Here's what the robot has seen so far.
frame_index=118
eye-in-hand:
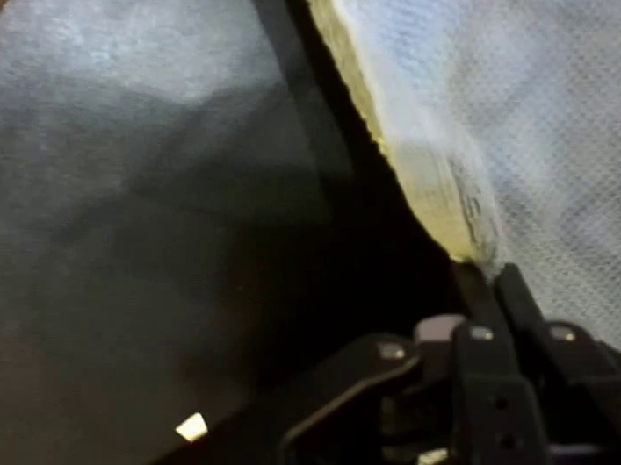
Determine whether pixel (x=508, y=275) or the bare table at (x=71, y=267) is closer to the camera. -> Pixel (x=508, y=275).
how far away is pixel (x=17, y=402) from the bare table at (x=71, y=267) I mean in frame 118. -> 5.9 cm.
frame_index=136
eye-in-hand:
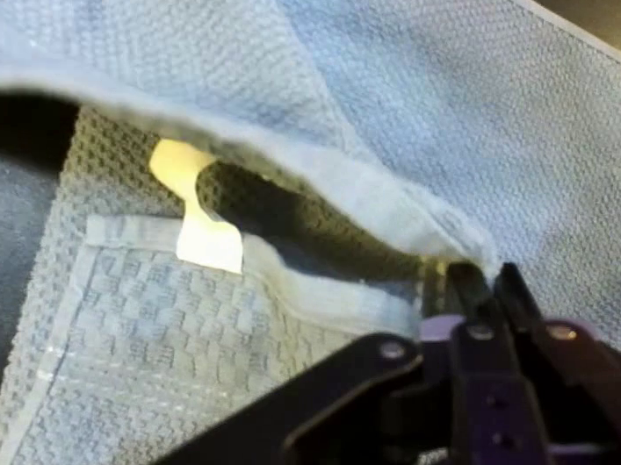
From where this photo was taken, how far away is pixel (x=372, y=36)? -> 30.7 cm.
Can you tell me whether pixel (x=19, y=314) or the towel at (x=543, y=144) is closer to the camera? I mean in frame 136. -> Pixel (x=19, y=314).
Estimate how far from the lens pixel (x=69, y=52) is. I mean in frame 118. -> 25.4 cm.
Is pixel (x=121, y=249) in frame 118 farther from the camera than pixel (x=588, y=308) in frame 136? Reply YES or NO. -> NO.
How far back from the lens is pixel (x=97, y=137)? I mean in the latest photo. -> 25.8 cm.
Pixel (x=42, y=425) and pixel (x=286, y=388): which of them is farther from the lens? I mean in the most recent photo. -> Pixel (x=42, y=425).
